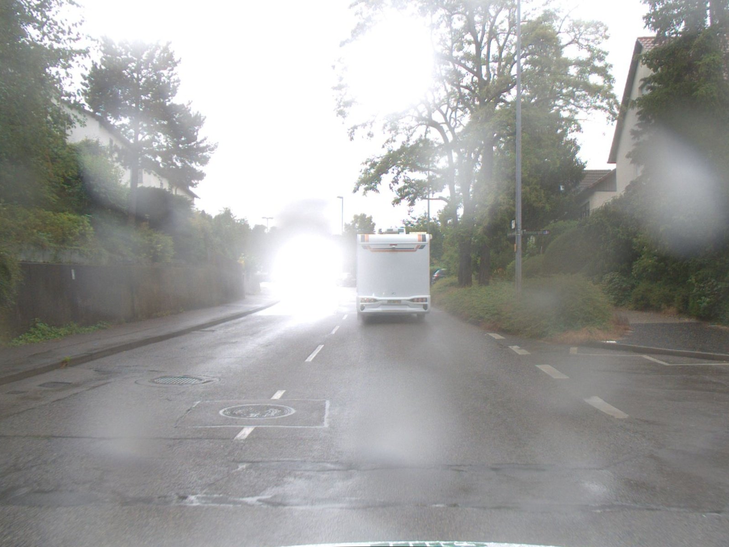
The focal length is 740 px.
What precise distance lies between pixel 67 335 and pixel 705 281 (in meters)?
15.8

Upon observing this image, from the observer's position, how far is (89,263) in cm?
1955

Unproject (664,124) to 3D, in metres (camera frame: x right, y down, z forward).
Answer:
(9.85, -4.68, 23.82)

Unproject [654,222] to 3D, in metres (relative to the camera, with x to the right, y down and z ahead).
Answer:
(7.94, -1.34, 19.87)

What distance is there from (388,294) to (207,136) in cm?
973

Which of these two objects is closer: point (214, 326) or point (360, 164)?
point (214, 326)

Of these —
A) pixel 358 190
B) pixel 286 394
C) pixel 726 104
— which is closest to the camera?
pixel 286 394

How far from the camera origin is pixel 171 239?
26.2 m

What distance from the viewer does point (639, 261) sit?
2407 centimetres

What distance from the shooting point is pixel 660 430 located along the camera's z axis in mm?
7359

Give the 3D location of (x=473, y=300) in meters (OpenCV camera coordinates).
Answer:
(3.46, 0.81, 23.34)

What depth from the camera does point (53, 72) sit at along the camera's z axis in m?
12.2

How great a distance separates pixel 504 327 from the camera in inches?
748

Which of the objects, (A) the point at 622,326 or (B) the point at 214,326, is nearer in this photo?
(A) the point at 622,326

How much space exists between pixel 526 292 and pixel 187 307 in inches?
505

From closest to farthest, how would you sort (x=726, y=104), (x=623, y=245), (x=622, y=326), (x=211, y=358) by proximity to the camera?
(x=211, y=358) < (x=622, y=326) < (x=726, y=104) < (x=623, y=245)

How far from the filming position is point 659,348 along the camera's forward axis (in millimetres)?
14286

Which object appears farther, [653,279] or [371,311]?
[653,279]

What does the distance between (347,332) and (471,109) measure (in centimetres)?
1782

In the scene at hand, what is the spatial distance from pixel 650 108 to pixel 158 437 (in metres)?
19.1

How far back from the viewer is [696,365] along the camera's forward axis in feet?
40.3

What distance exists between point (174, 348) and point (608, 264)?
1626 centimetres

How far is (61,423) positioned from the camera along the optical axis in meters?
7.80
